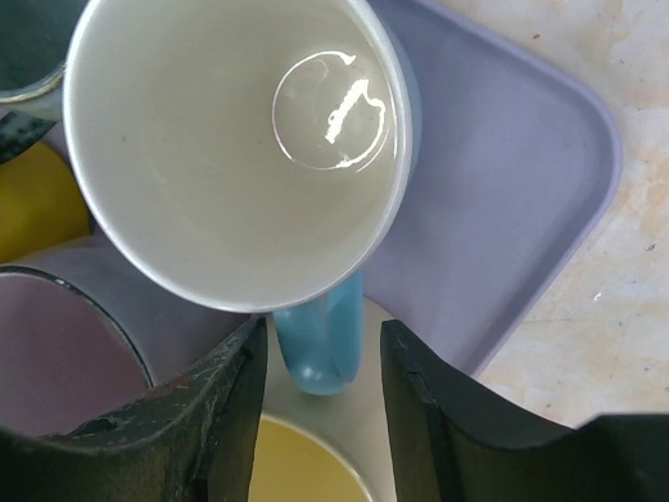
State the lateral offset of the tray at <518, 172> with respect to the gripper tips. 7.4 cm to the right.
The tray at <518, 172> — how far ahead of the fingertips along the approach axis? 6.9 cm.
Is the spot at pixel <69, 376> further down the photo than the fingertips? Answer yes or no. Yes.
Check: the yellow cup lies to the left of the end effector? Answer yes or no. Yes.
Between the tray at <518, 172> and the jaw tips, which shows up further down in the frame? The jaw tips.
